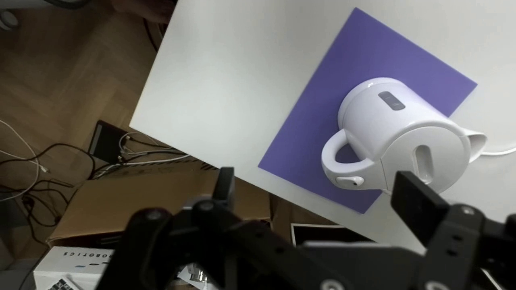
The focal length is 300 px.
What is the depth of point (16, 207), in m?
1.542
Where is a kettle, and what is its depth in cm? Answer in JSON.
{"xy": [402, 136], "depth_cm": 36.2}
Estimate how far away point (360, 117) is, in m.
0.451
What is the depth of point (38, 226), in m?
1.607
